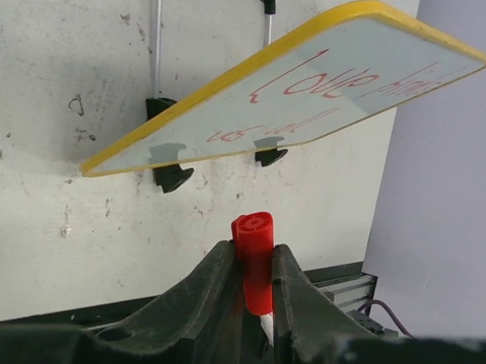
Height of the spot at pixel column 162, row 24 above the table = 0 millimetres
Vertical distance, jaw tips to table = 194 millimetres
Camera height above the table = 274 millimetres
